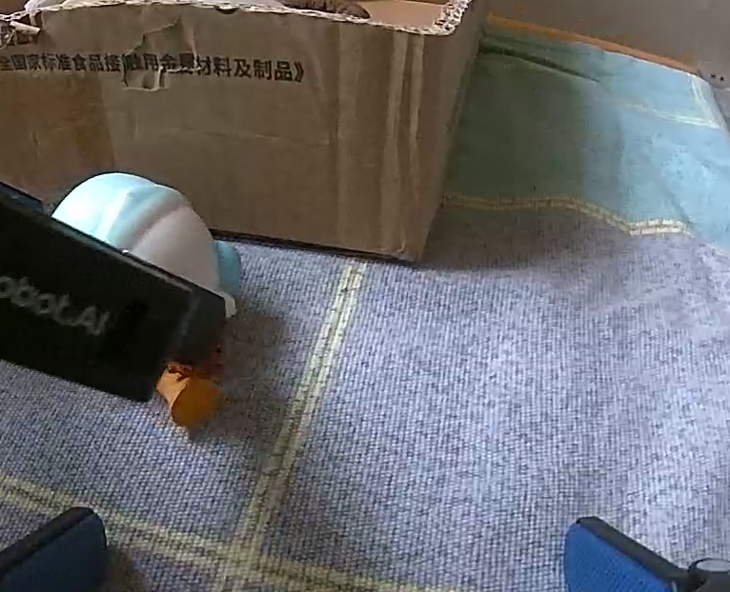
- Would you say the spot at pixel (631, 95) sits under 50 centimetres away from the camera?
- Yep
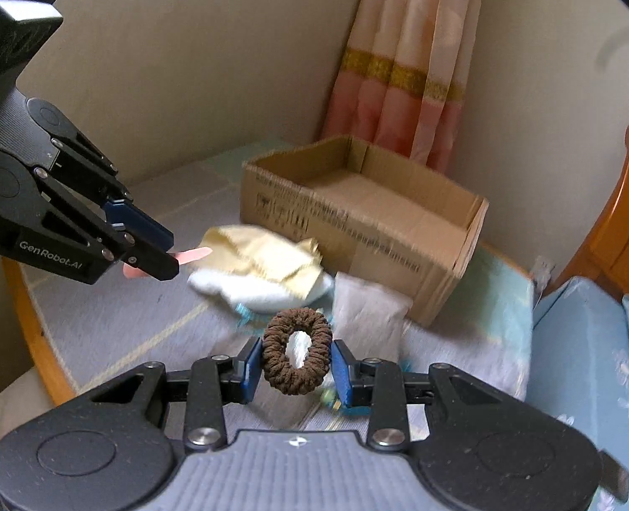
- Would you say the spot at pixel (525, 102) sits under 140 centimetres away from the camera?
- Yep
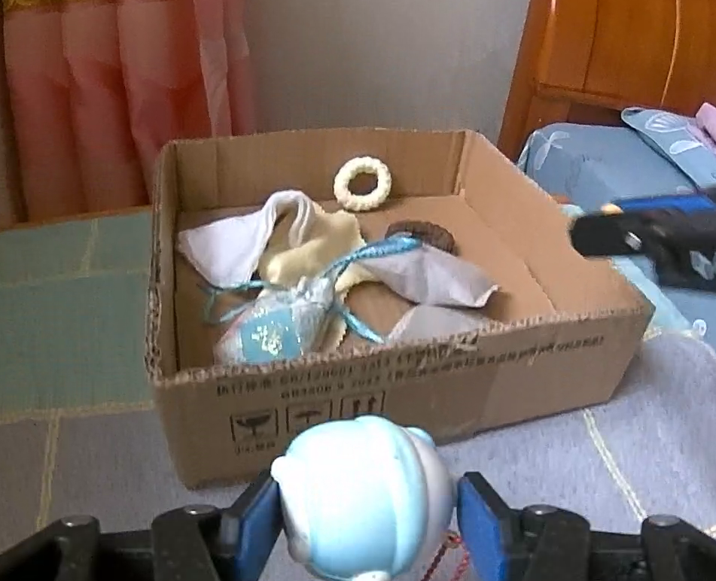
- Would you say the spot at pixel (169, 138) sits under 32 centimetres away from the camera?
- Nope
